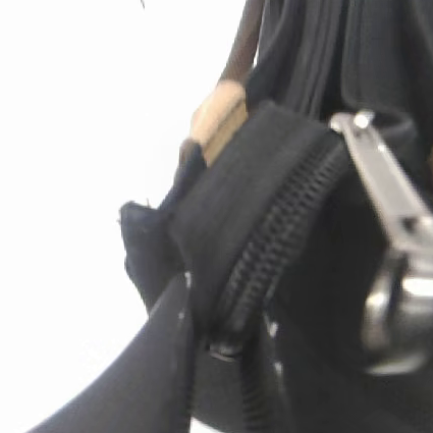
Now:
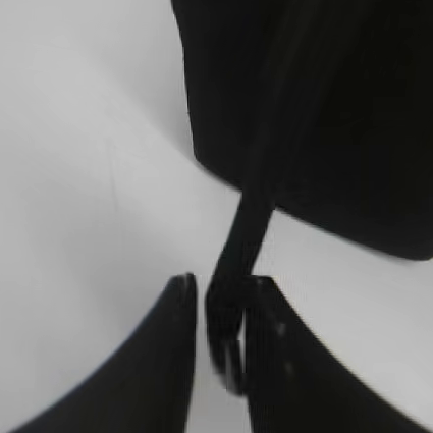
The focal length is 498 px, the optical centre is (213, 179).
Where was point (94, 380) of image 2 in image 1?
on the gripper
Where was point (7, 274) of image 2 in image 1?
out of view
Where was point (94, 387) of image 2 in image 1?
on the gripper
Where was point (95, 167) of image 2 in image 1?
out of view
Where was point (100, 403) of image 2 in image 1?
on the gripper
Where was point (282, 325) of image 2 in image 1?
on the gripper
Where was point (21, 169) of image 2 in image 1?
out of view
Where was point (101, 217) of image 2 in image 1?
out of view
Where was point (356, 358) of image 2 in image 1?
out of view
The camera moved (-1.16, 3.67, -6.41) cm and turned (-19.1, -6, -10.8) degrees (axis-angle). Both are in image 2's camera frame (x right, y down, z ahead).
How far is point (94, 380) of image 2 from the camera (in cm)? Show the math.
Match in image 1: it moves with the camera, so can't triangulate
Depth: about 7.6 cm
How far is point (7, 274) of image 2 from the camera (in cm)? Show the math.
Match in image 1: out of view, so can't triangulate
Depth: about 31.8 cm
